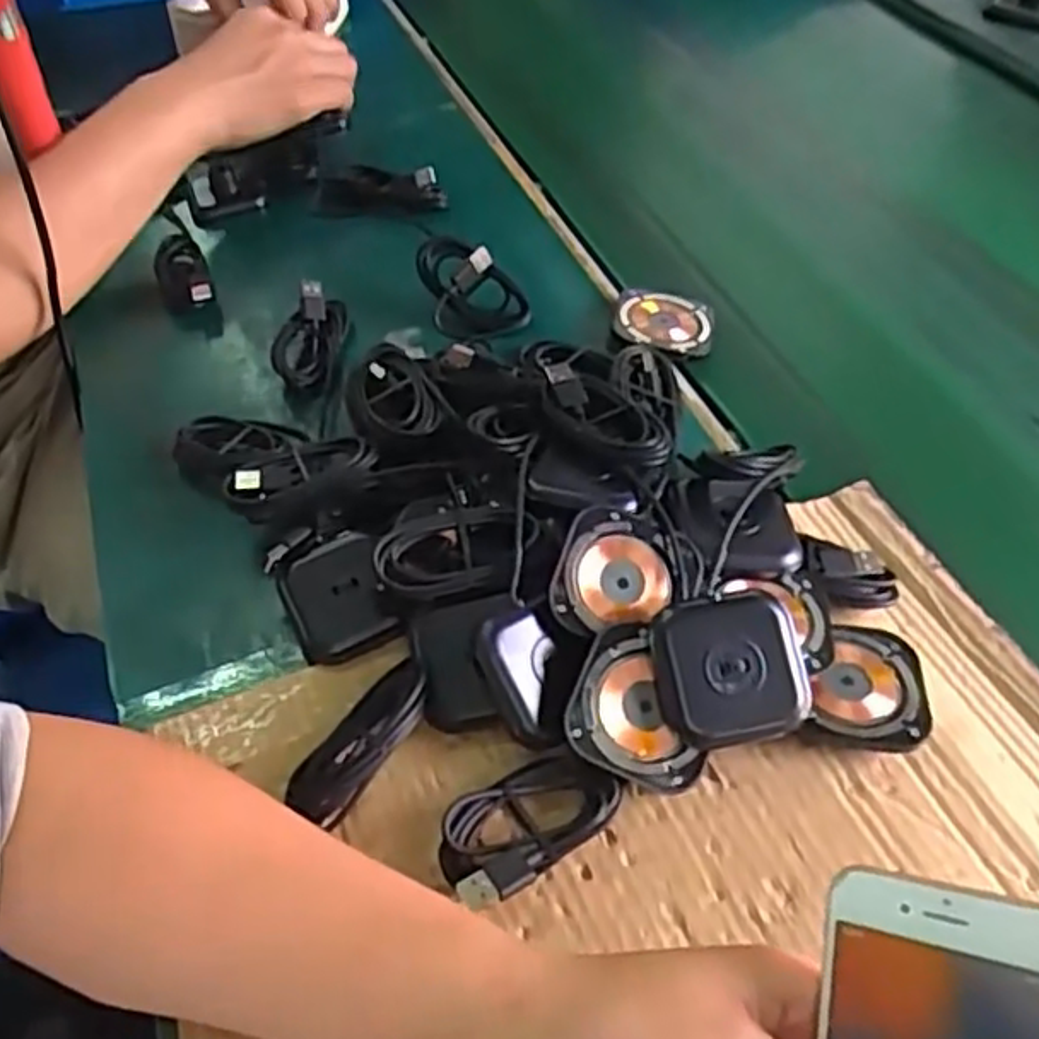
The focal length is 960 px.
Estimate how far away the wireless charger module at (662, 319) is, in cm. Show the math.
Endpoints: (615, 309), (711, 337)
Real span ≈ 6.0 cm
Span in pixels = √((711 - 615)² + (337 - 309)²) = 100 px
Distance = focal length · real span / span in pixels = 960 · 6.0 / 100 = 57.6 cm
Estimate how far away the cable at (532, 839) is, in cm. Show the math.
Endpoints: (447, 883), (616, 777)
Real span ≈ 7.9 cm
Span in pixels = √((616 - 447)² + (883 - 777)²) = 199 px
Distance = focal length · real span / span in pixels = 960 · 7.9 / 199 = 38.1 cm
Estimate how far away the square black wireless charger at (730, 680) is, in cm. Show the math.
Endpoints: (655, 683), (804, 655)
Real span ≈ 6.1 cm
Span in pixels = √((804 - 655)² + (683 - 655)²) = 152 px
Distance = focal length · real span / span in pixels = 960 · 6.1 / 152 = 38.5 cm
